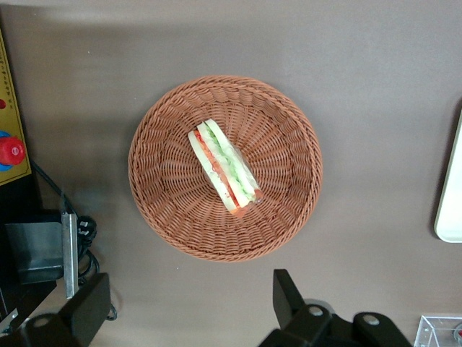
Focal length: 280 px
**Question:** Any idea how wide the basket is?
**Answer:** About 28.9 cm, judging by the image.

**Question:** Please compare the basket and the sandwich and say which is nearer to the camera.
**Answer:** The sandwich is closer to the camera.

